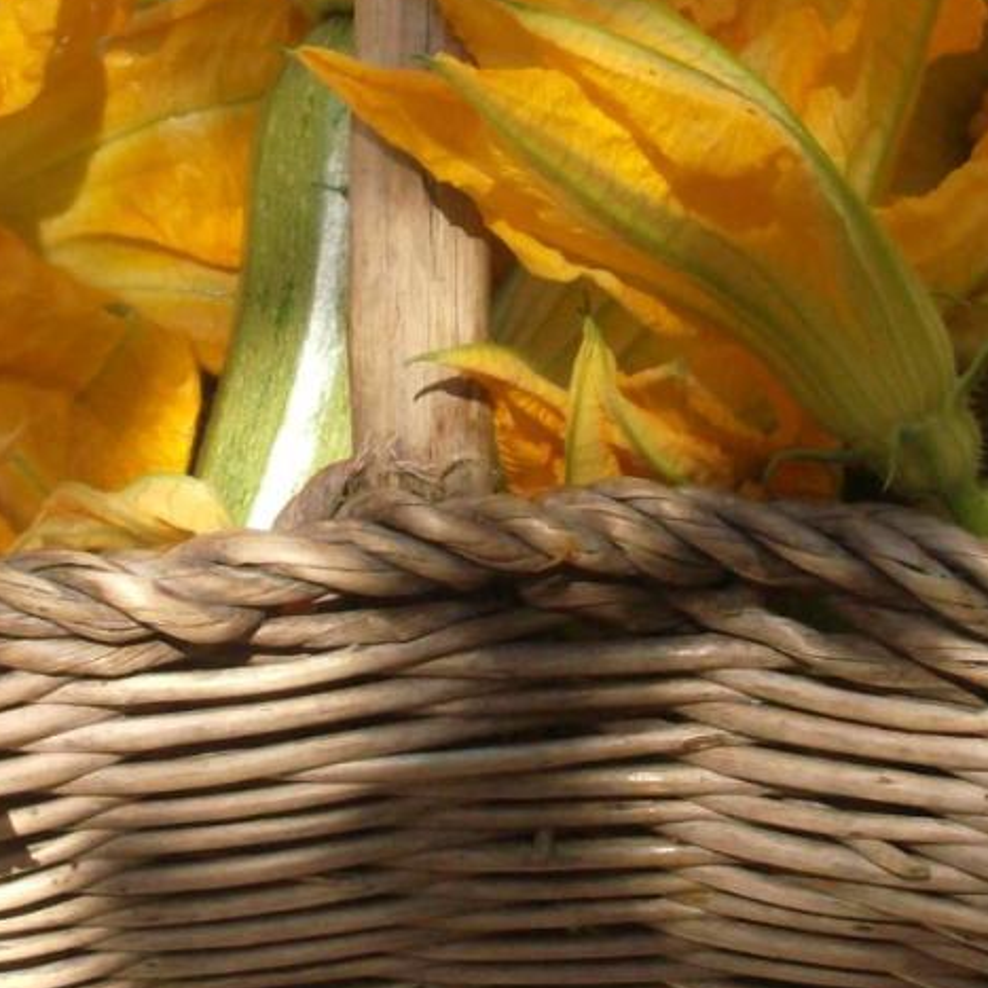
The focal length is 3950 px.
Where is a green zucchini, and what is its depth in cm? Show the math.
Location: (290, 303)
Edges: (261, 523), (320, 22)
Span in the image = sqrt((320 - 261)^2 + (523 - 22)^2) = 504 px
Actual span: about 10.7 cm
Depth = focal length * actual span / span in the image = 3950 * 10.7 / 504 = 83.9 cm
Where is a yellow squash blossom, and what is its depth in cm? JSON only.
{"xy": [72, 168], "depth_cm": 85.5}
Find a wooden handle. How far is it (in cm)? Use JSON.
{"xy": [403, 22], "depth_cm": 79.1}
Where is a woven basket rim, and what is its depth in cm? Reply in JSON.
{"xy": [815, 553], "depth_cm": 72.5}
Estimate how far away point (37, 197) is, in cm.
85.5
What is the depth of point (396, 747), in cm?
74.5
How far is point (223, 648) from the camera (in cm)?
73.5
